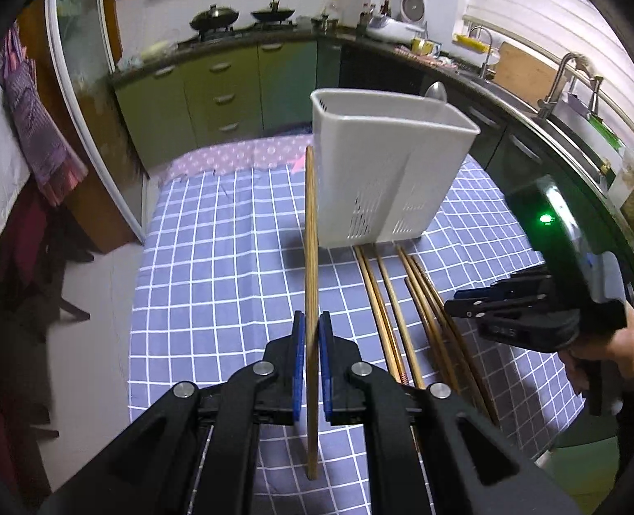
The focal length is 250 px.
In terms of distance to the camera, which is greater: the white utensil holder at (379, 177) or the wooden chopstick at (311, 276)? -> The white utensil holder.
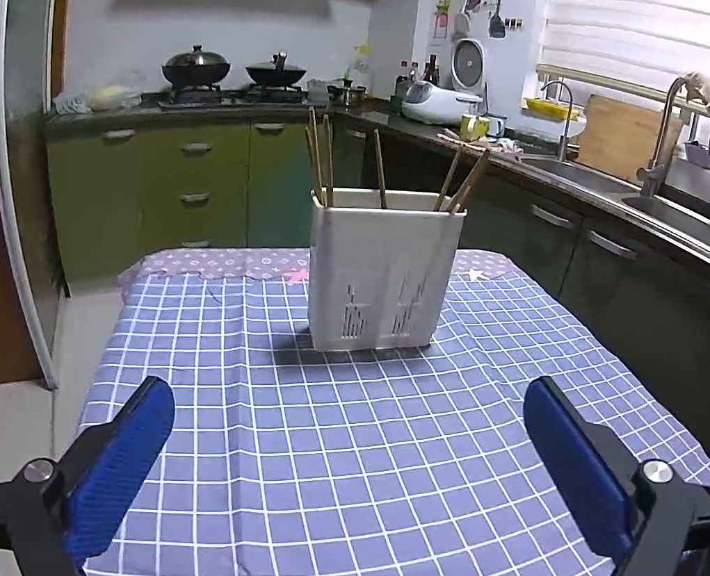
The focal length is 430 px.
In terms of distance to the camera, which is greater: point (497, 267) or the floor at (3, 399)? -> The floor at (3, 399).
